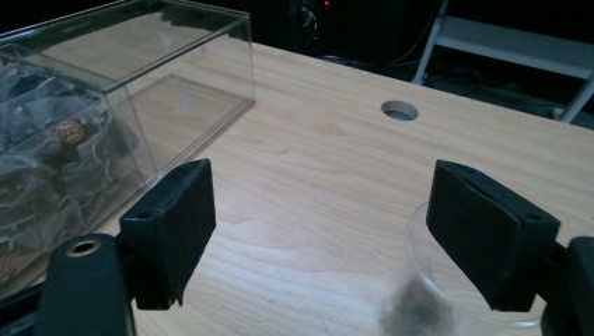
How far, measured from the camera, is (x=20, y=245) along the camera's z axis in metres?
0.202

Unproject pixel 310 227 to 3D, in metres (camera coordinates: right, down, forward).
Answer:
(0.012, 0.052, 0.266)

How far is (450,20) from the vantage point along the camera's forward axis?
1.658 metres

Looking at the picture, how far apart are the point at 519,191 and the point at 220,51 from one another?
0.335 metres

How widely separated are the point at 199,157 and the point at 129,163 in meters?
0.079

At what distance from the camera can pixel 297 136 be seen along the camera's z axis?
0.359 m

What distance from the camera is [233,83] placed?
345mm

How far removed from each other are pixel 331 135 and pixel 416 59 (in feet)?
5.977

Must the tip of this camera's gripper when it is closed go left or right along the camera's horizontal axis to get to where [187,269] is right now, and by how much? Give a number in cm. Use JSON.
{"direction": "left", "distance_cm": 3.7}

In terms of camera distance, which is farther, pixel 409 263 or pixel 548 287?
pixel 409 263

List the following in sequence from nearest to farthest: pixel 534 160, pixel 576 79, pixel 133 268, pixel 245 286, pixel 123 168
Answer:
pixel 133 268 < pixel 245 286 < pixel 123 168 < pixel 534 160 < pixel 576 79

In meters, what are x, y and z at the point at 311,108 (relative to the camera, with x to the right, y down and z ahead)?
(0.020, -0.078, 0.403)

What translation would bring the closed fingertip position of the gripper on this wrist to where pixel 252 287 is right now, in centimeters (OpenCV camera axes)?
(-4.1, 8.2, 11.3)

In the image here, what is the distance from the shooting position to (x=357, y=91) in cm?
44.0

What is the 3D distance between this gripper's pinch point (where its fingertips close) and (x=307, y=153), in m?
0.226

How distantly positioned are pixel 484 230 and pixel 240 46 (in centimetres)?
31.8

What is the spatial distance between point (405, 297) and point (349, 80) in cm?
33.0

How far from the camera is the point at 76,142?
21.3 centimetres

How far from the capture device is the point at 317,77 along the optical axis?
46.5 cm

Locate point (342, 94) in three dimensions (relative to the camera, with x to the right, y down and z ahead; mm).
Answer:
(65, -104, 432)

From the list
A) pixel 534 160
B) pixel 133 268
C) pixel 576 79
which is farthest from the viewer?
pixel 576 79

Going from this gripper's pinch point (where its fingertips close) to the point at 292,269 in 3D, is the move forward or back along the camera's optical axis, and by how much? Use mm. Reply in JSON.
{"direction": "forward", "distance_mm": 124}

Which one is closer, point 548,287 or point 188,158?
point 548,287

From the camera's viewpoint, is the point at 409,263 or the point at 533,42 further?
the point at 533,42

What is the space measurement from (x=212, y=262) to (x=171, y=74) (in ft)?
0.526

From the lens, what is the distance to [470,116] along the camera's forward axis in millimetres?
404

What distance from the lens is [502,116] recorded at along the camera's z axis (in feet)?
1.343
